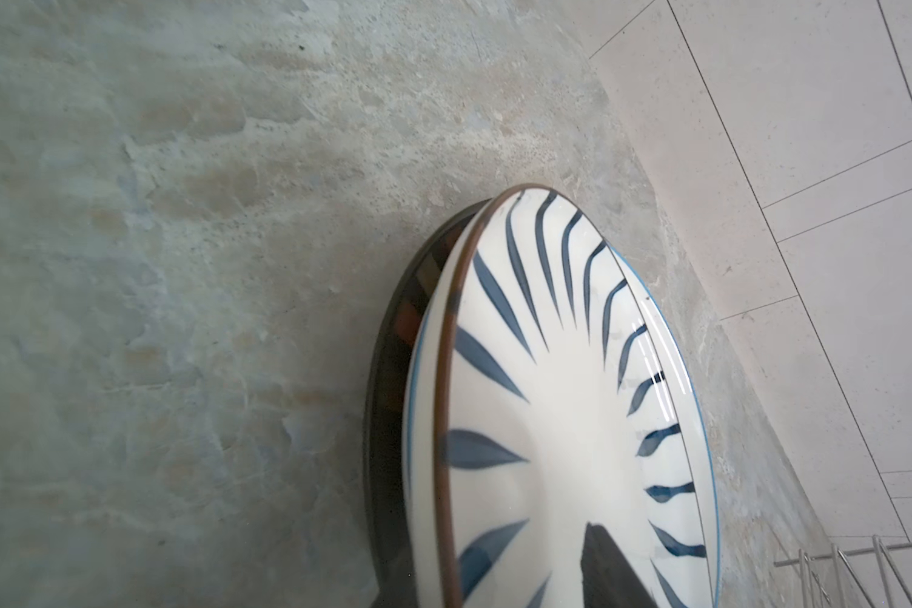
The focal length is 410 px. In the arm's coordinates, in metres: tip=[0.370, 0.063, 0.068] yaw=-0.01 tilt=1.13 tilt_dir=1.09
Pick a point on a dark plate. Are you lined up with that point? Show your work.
Dark plate: at (385, 431)
Spot straight below the gripper: (382, 549)
Error right in the image ~ -0.019 m
Error up in the image ~ 0.028 m
Image right, in the arm's axes = (cos(yaw), sin(yaw)) = (cos(-0.01), sin(-0.01)) = (1.000, -0.010)
Image up, in the arm's axes = (-sin(yaw), cos(yaw)) = (0.010, 1.000)
Move = error right * image right + error up * image up = -0.019 * (1.000, -0.010) + 0.028 * (0.010, 1.000) = (-0.019, 0.028) m
New position = tip + move = (0.370, 0.063) + (-0.019, 0.028) = (0.351, 0.091) m
Length of the move = sqrt((-0.019)**2 + 0.028**2) = 0.034 m
Lined up (within 0.02 m)? 0.034 >= 0.02, so no
